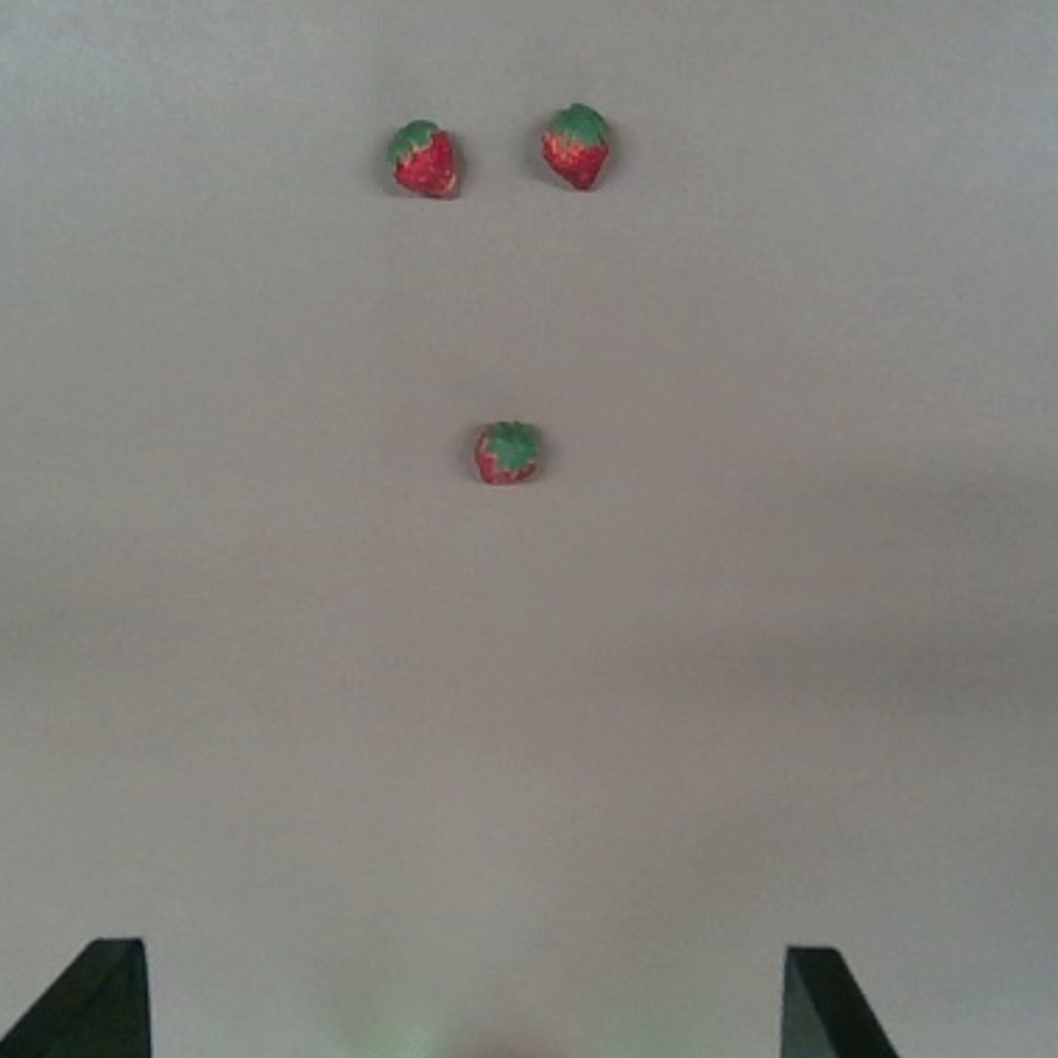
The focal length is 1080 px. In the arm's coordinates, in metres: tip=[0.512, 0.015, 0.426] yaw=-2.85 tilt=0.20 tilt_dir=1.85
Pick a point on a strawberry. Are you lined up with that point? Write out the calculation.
Strawberry: pixel (576, 140)
Going straight down, the gripper lands at: (520, 446)
Error right in the picture ≈ 0.028 m
Error up in the picture ≈ 0.145 m
Picture right, in the arm's axes = (cos(yaw), sin(yaw)) = (cos(-2.85), sin(-2.85)) = (-0.958, -0.287)
Picture up, in the arm's axes = (-sin(yaw), cos(yaw)) = (0.287, -0.958)
Move = error right · picture right + error up · picture up = 0.028 · (-0.958, -0.287) + 0.145 · (0.287, -0.958) = (0.015, -0.147) m
Goal = tip + move = (0.512, 0.015) + (0.015, -0.147) = (0.527, -0.132) m
Distance to move = √(0.015² + (-0.147)²) = 0.148 m
Lined up (within 0.02 m)? 0.148 ≥ 0.02, so no
